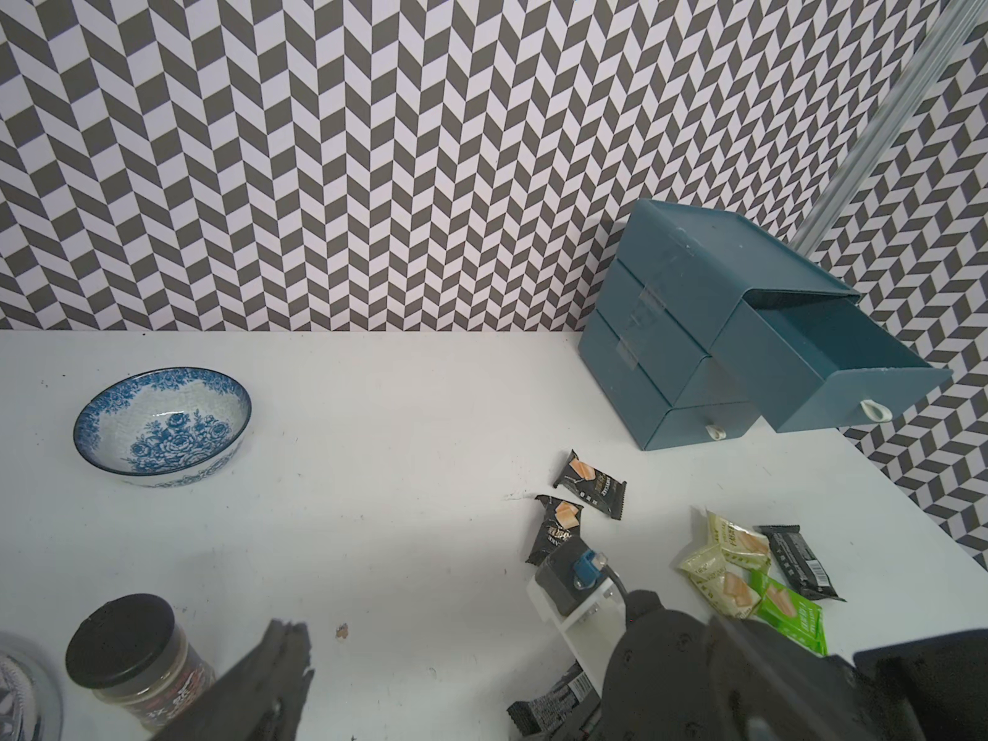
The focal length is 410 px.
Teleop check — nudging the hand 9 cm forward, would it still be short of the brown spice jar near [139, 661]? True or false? False
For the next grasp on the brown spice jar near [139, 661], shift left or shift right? left
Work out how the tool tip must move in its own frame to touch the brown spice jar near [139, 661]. 17.3 cm to the left / 12.1 cm down / 6.7 cm forward
